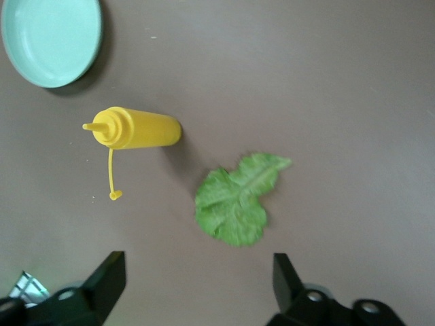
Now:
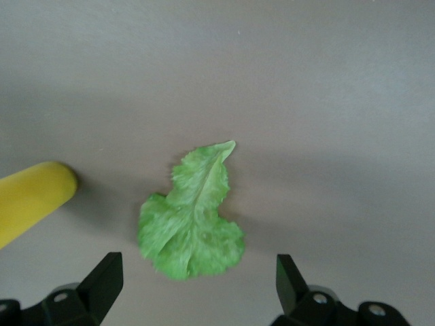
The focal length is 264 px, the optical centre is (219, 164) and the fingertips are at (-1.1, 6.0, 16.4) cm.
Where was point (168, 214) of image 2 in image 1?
[224, 185]
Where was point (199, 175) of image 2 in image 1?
[257, 170]
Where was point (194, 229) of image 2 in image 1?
[234, 205]
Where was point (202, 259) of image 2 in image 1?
[228, 229]
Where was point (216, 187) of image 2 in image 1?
[264, 183]
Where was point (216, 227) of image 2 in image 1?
[251, 208]
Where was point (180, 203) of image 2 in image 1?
[236, 182]
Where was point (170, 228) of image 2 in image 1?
[220, 194]
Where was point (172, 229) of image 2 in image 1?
[222, 196]
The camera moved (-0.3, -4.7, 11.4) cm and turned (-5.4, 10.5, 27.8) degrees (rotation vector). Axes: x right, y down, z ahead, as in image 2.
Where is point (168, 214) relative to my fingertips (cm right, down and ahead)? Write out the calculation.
Match in image 1: (224, 185)
Lens distortion: small
With the camera's turn undone = (224, 185) rotated by (5.4, -10.5, -27.8) degrees = (181, 168)
Disparity in y = 168 - 214 = -46 px
Pixels from centre = 168 - 164 = 4 px
Depth = (focal length * move down - pixels from centre * move ahead) / disparity = (264 * (-4.7) - 4 * 11.4) / (-46) = (-1240.8 - 45.6) / (-46) = -1286.4 / (-46) = 28.0 cm
Right of the camera = (x - centre x) * depth / focal length = (168 - 219) * 28.0 / 264 = -5.4 cm
Down from the camera = (y - centre y) * depth / focal length = (214 - 164) * 28.0 / 264 = 5.3 cm
From the fingertips = (right, down, depth) - fingertips = (-5.4, 5.3, 28.0) - (-1.1, 6.0, 16.4) = (-4.3, -0.7, 11.6) cm
Between the fingers? no
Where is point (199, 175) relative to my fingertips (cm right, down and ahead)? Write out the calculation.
Match in image 1: (257, 170)
Lens distortion: small
With the camera's turn undone = (257, 170) rotated by (5.4, -10.5, -27.8) degrees = (203, 139)
Disparity in y = 139 - 175 = -36 px
Pixels from centre = 139 - 164 = -25 px
Depth = (focal length * move down - pixels from centre * move ahead) / disparity = (264 * (-4.7) - (-25) * 11.4) / (-36) = (-1240.8 - (-285)) / (-36) = -955.8 / (-36) = 26.5 cm
Right of the camera = (x - centre x) * depth / focal length = (199 - 219) * 26.5 / 264 = -2.0 cm
Down from the camera = (y - centre y) * depth / focal length = (175 - 164) * 26.5 / 264 = 1.1 cm
From the fingertips = (right, down, depth) - fingertips = (-2.0, 1.1, 26.5) - (-1.1, 6.0, 16.4) = (-0.9, -4.9, 10.1) cm
Between the fingers? no
